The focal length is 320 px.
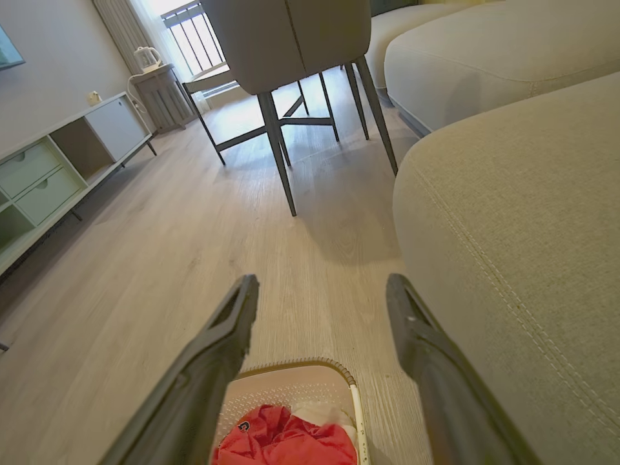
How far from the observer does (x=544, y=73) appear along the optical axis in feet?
1.848

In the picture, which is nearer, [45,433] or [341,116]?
[45,433]

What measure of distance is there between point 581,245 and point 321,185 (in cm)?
106.0

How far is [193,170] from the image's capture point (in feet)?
6.632

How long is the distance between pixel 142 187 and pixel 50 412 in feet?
5.136

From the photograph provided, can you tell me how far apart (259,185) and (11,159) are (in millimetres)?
1174

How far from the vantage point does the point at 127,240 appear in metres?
1.504

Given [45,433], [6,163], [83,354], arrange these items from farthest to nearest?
[6,163], [83,354], [45,433]

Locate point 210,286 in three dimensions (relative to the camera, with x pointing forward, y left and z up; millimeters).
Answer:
(993, 306, -166)

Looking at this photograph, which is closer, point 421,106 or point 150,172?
point 421,106

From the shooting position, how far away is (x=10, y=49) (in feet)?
6.126

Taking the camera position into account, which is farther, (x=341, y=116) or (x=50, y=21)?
(x=50, y=21)

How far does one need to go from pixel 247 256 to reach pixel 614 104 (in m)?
0.925

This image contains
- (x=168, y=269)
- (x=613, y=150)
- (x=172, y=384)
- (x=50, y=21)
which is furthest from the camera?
(x=50, y=21)

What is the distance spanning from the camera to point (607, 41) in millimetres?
541

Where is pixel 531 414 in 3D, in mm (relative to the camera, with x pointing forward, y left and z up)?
(238, -170, -141)

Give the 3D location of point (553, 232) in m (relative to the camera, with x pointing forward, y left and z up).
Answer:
(0.252, -0.199, 0.000)

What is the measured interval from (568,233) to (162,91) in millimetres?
3186

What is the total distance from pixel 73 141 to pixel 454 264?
244.4 centimetres

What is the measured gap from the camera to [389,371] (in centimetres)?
58.1

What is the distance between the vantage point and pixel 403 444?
1.596 ft

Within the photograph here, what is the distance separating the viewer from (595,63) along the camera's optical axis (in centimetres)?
53.1

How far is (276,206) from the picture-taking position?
4.145 feet
